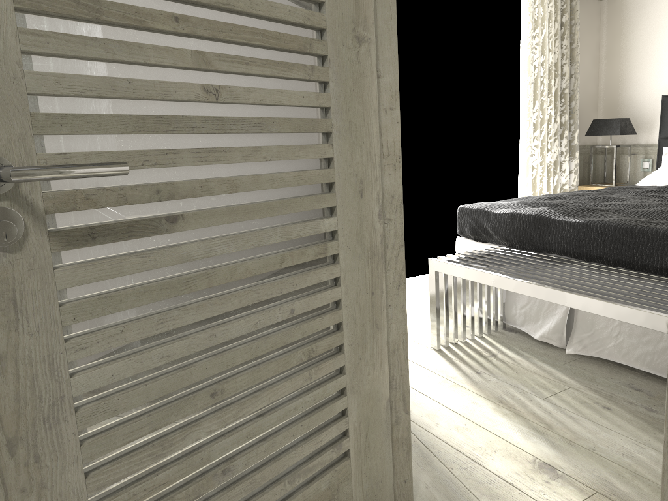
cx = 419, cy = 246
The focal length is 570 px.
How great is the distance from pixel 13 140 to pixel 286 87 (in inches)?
24.7

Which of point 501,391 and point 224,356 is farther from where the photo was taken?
point 501,391

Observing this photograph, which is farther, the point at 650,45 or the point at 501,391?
the point at 650,45

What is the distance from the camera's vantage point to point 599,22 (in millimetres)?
6248

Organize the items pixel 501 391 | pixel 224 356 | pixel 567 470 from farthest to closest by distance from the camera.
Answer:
pixel 501 391 → pixel 567 470 → pixel 224 356

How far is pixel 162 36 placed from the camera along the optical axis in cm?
112

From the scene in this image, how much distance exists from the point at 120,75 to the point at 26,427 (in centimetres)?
64

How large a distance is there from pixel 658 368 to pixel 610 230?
759 millimetres

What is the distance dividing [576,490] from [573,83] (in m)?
4.76

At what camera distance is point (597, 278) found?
9.23 feet

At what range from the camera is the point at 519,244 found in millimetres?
3661

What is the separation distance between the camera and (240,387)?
1.33 meters

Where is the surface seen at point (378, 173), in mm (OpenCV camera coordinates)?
(-122, -218, 1702)

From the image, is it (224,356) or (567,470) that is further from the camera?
(567,470)

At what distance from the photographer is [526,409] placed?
2670 mm

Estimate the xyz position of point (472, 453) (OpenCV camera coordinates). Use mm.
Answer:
(215, 841, 2318)

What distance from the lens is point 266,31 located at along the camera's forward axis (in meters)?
1.31

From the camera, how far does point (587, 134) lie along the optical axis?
6.02m

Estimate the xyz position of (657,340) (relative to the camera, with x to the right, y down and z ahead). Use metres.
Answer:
(1.21, 0.48, 2.91)

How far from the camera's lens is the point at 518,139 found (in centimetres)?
590

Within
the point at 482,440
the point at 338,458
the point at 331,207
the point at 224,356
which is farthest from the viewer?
the point at 482,440

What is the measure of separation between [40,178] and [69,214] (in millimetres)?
150

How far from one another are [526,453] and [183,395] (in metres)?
1.52
